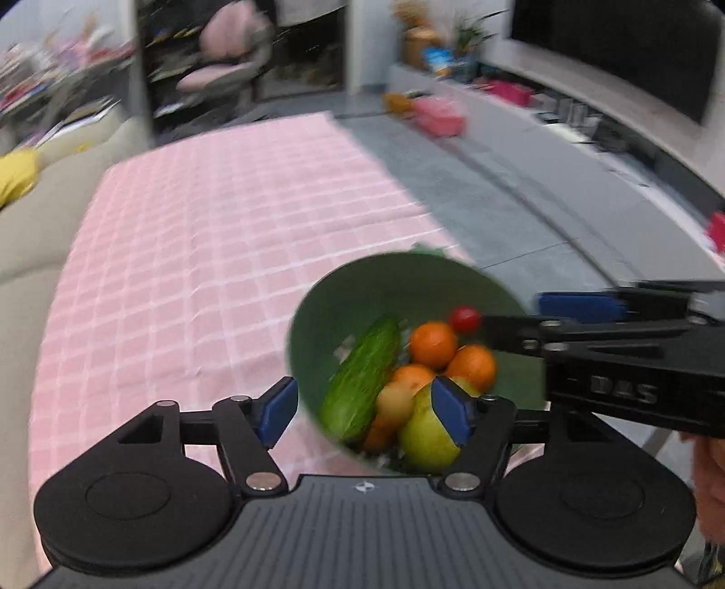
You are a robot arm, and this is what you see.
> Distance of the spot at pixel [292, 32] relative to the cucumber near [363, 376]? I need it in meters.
That's roughly 3.7 m.
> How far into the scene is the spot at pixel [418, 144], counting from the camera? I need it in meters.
The camera is 1.7 m from the spot at pixel [418, 144].
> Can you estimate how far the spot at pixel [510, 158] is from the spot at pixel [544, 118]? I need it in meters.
approx 0.3 m
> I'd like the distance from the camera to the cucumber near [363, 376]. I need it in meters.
Looks like 0.2 m.
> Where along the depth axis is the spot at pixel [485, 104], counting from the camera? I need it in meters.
It's roughly 1.6 m from the lens.
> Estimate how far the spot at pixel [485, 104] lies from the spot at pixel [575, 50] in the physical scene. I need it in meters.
I'd say 0.6 m.
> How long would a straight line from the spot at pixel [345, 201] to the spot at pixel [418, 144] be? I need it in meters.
Looks like 1.5 m.
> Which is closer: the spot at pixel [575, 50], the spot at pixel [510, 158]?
The spot at pixel [575, 50], by the look of it.
